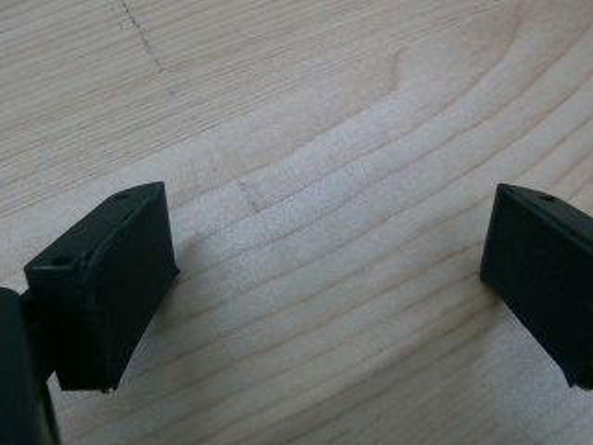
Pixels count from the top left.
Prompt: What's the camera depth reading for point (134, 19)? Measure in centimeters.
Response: 13.8 cm.

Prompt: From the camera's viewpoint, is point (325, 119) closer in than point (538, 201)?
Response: No.

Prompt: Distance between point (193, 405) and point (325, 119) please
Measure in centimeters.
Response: 8.6 cm.

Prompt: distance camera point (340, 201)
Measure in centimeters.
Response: 11.2 cm.

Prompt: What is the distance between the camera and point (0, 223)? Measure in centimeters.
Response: 10.9 cm.

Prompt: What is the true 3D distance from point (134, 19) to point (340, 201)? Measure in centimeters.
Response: 9.7 cm.

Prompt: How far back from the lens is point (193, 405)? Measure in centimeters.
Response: 9.1 cm.

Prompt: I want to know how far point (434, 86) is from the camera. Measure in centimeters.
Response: 12.8 cm.

